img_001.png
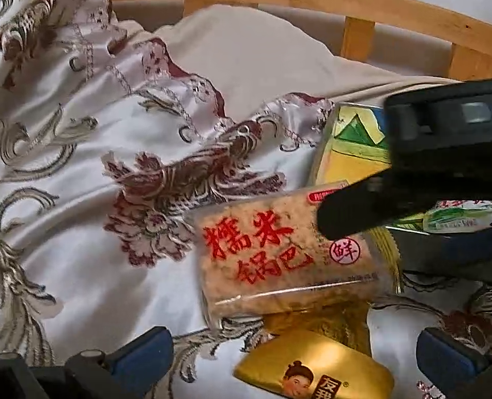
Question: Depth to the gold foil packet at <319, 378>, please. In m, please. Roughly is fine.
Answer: 0.14 m

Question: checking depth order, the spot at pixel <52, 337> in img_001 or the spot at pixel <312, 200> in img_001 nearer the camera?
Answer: the spot at pixel <52, 337> in img_001

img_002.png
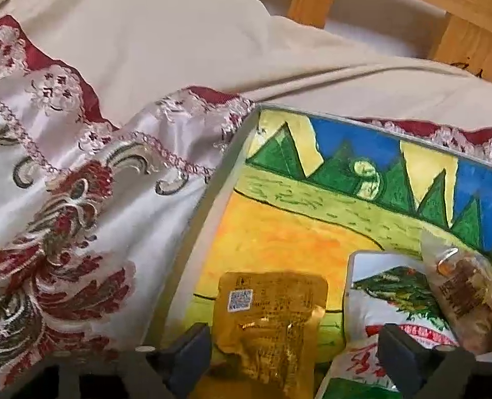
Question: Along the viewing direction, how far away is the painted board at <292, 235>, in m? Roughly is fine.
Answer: 0.25 m

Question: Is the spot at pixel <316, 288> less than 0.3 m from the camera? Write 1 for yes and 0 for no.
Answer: 1

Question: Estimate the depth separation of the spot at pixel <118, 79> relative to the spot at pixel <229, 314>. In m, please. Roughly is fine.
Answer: 0.12 m

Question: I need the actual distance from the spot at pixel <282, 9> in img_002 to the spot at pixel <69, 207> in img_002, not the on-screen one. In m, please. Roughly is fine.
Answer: 0.34 m

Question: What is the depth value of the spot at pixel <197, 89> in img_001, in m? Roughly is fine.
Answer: 0.42 m

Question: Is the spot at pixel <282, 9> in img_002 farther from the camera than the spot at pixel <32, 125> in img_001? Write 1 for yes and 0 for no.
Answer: 1

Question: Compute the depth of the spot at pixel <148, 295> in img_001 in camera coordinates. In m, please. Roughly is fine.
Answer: 0.20 m

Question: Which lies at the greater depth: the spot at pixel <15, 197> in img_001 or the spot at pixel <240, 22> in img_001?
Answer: the spot at pixel <240, 22> in img_001

